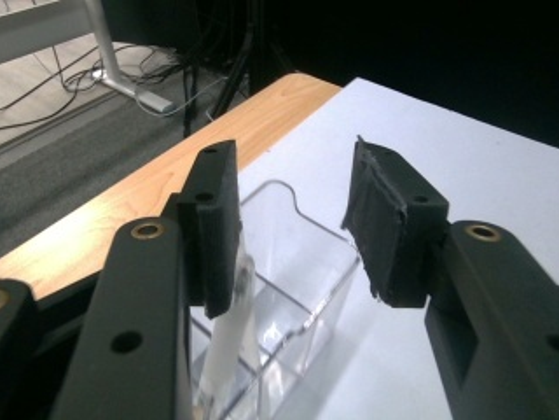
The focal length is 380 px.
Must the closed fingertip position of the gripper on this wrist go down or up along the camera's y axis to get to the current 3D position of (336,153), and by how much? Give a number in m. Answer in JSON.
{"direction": "up", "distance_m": 0.053}

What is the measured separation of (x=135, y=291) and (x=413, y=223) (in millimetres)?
59

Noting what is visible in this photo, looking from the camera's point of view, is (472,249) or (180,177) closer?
(472,249)

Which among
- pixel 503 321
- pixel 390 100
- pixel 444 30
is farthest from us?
pixel 444 30

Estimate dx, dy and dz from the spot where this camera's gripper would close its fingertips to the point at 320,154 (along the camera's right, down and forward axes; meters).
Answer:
(0.040, -0.051, 0.278)

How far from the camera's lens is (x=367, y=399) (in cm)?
22.5

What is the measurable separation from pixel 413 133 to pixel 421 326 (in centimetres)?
23.0

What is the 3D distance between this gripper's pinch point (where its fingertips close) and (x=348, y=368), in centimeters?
17.1

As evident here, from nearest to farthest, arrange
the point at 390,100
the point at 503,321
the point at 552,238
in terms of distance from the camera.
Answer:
the point at 503,321 → the point at 552,238 → the point at 390,100

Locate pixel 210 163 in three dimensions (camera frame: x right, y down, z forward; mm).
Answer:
(-18, -12, 100)

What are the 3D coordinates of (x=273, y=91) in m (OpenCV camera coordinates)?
(-0.008, -0.158, 0.506)

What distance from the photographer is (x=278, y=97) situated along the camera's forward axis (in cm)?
49.7

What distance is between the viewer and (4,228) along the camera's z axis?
1.108m

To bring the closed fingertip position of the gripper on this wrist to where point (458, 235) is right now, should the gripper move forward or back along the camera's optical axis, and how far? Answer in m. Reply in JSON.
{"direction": "back", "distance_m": 0.030}

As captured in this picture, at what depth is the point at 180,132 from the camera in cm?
148.3

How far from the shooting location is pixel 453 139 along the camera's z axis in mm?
412

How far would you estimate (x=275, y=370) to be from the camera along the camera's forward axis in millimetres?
154

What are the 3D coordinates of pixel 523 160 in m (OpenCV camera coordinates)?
(0.249, -0.051, 0.392)

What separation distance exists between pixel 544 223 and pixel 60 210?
4.074ft

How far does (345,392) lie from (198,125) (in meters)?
1.405

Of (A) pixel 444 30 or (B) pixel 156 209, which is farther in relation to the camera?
(A) pixel 444 30

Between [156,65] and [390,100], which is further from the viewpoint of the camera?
[156,65]

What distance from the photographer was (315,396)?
0.739ft

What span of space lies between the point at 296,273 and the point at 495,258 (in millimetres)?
169

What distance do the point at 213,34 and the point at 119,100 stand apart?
497mm

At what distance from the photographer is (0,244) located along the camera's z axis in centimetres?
106.8

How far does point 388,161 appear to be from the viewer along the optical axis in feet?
0.343
